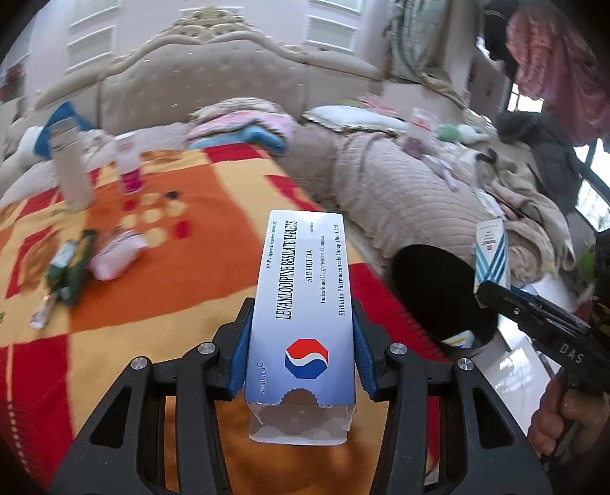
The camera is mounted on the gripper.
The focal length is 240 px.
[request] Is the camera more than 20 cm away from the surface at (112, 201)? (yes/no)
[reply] yes
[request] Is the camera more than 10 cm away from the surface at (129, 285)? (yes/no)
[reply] yes
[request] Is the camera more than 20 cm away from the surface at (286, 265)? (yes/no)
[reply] no
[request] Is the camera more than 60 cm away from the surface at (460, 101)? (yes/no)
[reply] yes
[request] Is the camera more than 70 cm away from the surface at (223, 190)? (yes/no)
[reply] no
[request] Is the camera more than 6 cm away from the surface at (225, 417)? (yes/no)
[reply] yes
